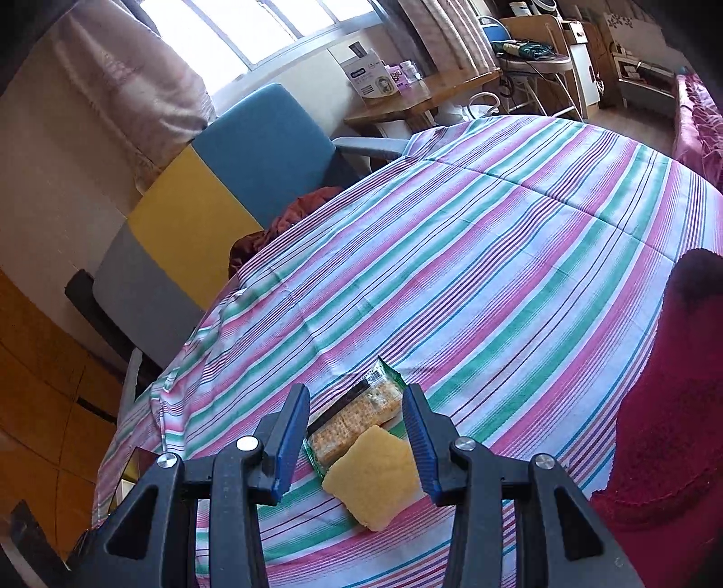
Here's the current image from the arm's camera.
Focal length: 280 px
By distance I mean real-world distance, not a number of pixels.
dist point (375, 538) to point (568, 431) - 15 cm
point (375, 538) range from camera - 15 cm
measured distance point (271, 495) to point (287, 385) - 25 cm
point (271, 495) distance from lens - 6 cm
farther from camera (point (568, 431) vs point (188, 201)) - Point (188, 201)
greater camera distance (point (424, 252), point (127, 395)) - Point (127, 395)
camera-to-point (287, 385) distance - 30 cm
